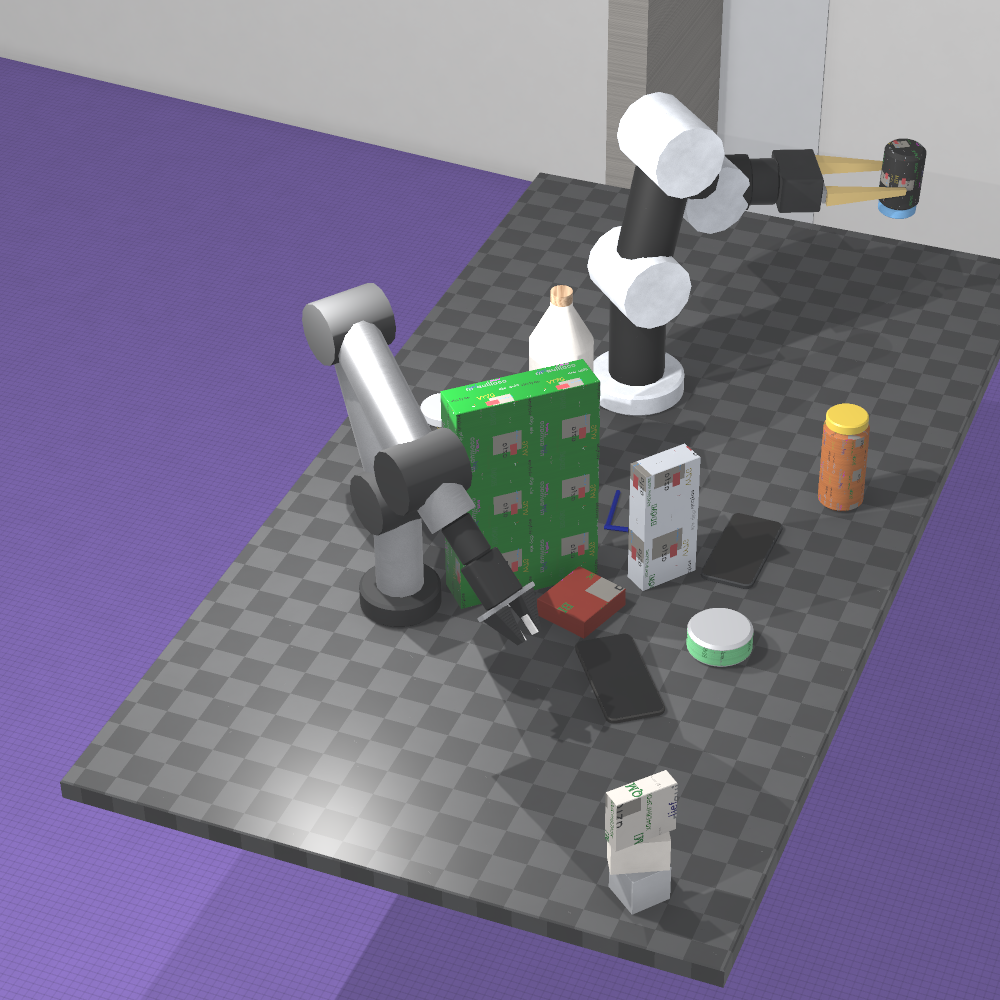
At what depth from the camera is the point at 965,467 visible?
197.77 inches

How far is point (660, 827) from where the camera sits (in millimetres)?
2826

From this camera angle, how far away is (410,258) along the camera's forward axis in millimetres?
5692

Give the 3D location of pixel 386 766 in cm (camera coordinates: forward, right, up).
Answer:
(307.3, -13.9, -32.6)

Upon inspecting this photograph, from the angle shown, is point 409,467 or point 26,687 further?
point 26,687

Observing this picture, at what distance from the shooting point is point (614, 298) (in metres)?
3.576

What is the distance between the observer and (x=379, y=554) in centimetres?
325.3

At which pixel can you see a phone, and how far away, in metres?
(741, 551), 3.395 metres

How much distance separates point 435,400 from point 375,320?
13.53 inches

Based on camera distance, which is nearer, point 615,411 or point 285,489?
point 615,411

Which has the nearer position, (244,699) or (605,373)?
(244,699)

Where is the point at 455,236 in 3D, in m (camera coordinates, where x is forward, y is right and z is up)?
(5.768, -0.102, 0.606)

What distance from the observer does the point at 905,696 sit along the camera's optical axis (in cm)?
446.9

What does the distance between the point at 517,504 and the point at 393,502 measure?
272mm

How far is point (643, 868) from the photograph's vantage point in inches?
112.11

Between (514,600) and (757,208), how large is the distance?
2835 millimetres

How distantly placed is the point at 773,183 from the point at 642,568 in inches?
27.04

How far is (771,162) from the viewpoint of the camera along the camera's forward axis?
3.678 metres
